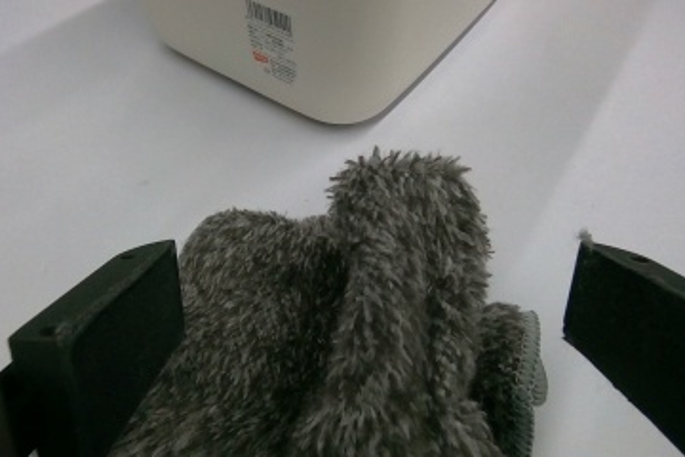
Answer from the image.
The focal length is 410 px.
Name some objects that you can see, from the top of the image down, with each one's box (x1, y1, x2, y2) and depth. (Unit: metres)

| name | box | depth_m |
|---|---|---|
| white plastic bin | [147, 0, 491, 124] | 0.180 |
| gray fluffy cloth | [112, 150, 546, 457] | 0.075 |

